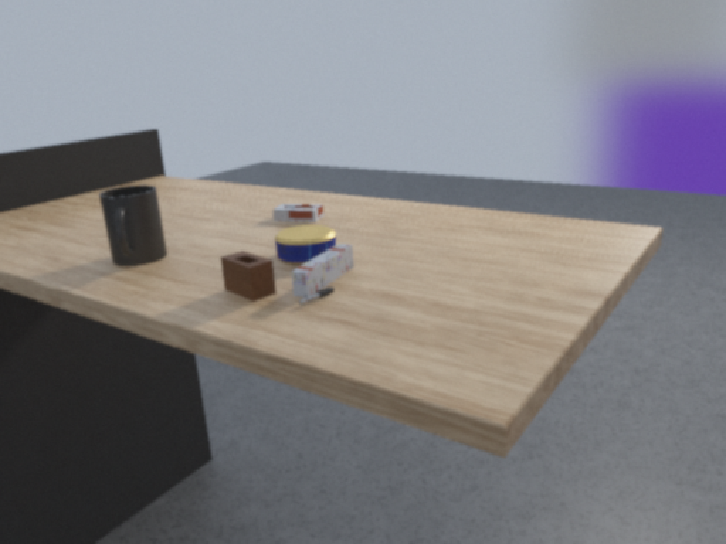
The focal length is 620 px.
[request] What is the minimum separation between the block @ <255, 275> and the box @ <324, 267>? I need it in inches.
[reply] 1.0 inches
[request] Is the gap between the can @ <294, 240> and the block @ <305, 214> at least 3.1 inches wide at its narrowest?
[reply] Yes
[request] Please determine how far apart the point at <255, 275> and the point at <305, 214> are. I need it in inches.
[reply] 13.6 inches
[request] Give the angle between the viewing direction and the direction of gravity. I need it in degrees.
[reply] 70°
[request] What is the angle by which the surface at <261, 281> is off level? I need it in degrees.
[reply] 90°
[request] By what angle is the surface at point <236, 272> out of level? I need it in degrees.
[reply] 89°
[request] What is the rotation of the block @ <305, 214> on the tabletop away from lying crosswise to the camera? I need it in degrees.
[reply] 16°
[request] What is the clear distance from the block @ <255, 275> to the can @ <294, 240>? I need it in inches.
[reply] 2.9 inches
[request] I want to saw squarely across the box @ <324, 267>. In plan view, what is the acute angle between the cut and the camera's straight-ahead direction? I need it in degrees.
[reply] 62°
